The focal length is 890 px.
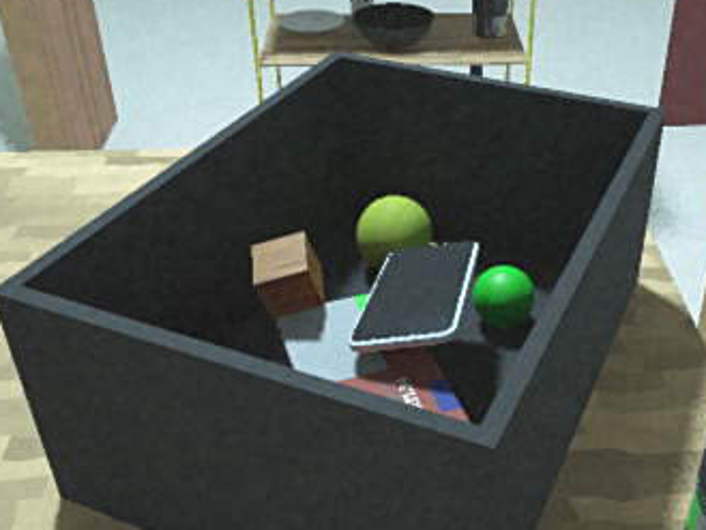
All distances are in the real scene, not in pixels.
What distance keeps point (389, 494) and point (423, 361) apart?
159mm

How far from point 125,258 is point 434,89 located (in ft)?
1.022

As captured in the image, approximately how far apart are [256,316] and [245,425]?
290 mm

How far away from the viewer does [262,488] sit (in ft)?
1.654

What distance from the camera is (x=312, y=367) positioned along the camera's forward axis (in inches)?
23.75

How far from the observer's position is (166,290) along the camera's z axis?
0.650 m

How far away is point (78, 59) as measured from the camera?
2.671 metres

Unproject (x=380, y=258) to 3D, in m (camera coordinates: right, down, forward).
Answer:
(0.025, -0.006, 0.772)

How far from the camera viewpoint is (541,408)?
1.601ft

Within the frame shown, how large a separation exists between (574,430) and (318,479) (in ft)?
0.758

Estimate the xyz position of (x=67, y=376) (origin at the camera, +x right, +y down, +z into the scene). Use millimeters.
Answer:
(-163, 64, 534)

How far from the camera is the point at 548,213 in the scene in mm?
779

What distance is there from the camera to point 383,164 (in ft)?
2.747

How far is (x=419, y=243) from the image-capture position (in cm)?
77.1
